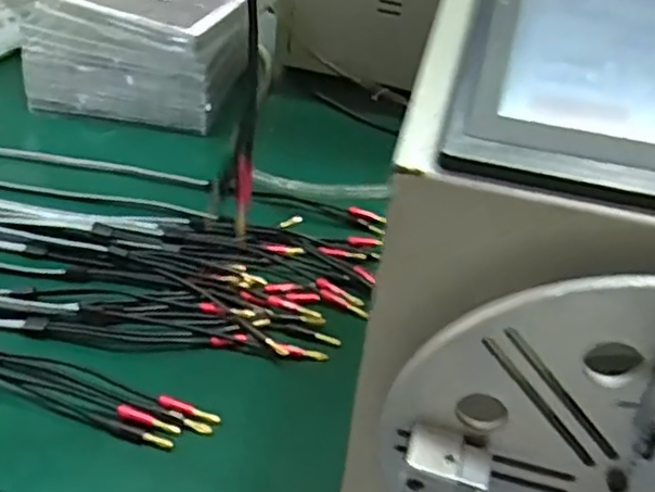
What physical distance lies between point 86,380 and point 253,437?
12.8cm

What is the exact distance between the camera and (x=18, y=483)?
0.470 m

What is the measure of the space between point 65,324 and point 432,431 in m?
0.351

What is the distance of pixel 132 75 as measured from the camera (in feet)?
2.734

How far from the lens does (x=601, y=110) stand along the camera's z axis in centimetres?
29.6

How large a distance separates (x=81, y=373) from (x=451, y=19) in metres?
0.366

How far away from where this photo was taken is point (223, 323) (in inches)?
23.17

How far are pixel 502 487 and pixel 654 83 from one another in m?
0.181

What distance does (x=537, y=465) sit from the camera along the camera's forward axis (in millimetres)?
312

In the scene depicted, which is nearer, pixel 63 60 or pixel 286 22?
pixel 63 60

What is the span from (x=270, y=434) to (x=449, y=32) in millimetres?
309

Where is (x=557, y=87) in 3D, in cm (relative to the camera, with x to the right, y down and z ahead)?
(9.3, -6.4, 30.0)

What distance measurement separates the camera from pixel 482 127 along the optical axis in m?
0.286

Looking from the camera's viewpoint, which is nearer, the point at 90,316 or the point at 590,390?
the point at 590,390

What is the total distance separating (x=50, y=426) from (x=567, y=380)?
359 millimetres

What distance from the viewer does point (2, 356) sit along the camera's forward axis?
0.542m

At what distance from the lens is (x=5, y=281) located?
1.983 ft

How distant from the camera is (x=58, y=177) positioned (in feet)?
2.537

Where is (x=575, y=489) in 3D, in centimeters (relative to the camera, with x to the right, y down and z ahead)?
(10.4, 10.2, 31.8)

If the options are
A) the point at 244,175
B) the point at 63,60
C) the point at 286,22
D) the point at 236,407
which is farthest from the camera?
the point at 286,22

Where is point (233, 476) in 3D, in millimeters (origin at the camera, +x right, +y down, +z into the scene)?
(-62, 152, 490)

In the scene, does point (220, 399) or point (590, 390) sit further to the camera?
point (220, 399)

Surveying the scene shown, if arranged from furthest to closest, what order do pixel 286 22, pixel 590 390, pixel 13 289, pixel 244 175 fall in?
pixel 286 22, pixel 13 289, pixel 244 175, pixel 590 390
